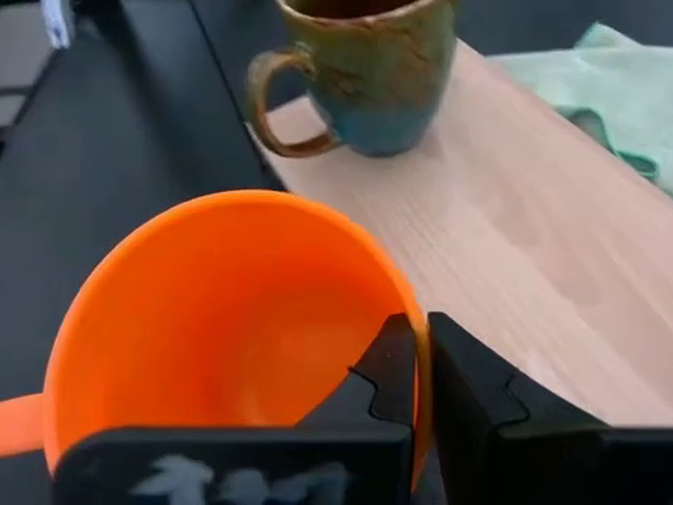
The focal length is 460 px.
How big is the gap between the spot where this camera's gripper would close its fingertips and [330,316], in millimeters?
46

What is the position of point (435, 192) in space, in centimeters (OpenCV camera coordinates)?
(6.6, -4.0, 29.8)

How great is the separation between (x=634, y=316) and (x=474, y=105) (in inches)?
7.41

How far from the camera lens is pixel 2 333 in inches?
13.59

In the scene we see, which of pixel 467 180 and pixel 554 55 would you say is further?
pixel 554 55

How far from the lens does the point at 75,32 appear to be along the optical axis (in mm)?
568

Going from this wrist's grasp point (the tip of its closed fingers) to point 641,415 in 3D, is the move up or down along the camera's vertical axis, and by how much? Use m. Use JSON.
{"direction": "down", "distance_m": 0.060}

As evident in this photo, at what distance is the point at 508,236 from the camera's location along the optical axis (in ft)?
0.892

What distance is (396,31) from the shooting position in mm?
221

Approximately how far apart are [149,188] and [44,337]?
142mm

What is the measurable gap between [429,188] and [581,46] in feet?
0.746

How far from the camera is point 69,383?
108mm

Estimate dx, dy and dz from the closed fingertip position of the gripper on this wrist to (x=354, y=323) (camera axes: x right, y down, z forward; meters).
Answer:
(-0.013, 0.004, 0.039)

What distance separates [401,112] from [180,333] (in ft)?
0.615

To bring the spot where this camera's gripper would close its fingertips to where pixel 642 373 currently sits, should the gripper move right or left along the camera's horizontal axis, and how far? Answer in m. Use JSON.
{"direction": "right", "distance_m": 0.136}

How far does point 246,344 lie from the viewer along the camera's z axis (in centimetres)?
15.3

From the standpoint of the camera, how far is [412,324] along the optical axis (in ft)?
0.312

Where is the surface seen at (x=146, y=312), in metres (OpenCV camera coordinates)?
(-0.051, 0.016, 0.127)

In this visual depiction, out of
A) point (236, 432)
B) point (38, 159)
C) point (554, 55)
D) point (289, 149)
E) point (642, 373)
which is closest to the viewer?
point (236, 432)

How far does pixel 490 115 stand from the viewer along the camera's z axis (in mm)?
329

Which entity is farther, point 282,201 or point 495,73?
point 495,73

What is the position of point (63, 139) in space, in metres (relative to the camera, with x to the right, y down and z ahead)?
(-0.263, -0.109, 0.459)

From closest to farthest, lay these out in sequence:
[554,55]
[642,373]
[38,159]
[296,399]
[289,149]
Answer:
[296,399] → [642,373] → [289,149] → [554,55] → [38,159]

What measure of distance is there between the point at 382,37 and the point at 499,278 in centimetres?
14.6

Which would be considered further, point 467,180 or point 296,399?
point 467,180

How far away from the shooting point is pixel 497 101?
1.103 feet

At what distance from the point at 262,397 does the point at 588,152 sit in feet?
0.884
